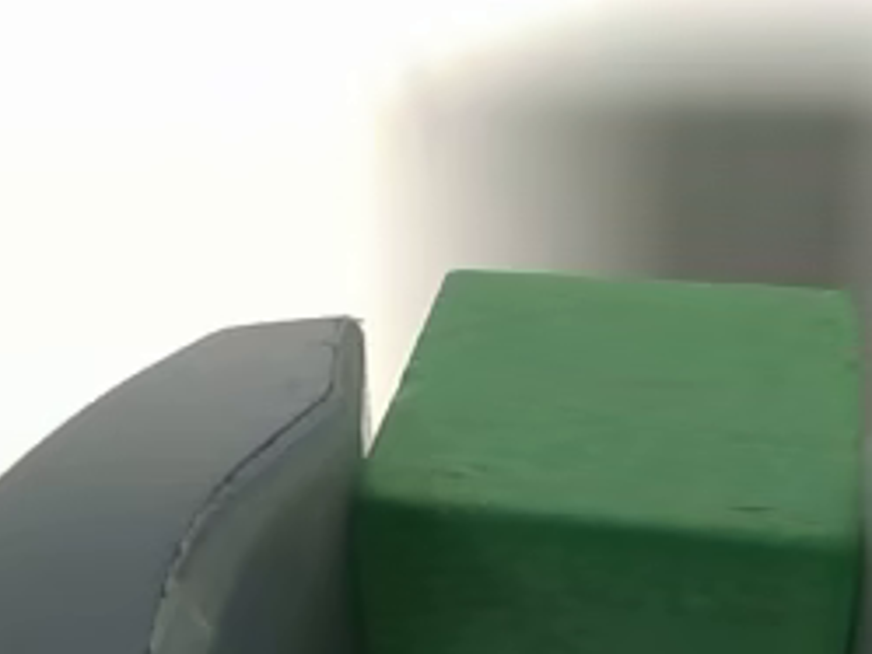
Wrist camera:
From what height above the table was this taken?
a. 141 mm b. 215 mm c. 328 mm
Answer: b. 215 mm
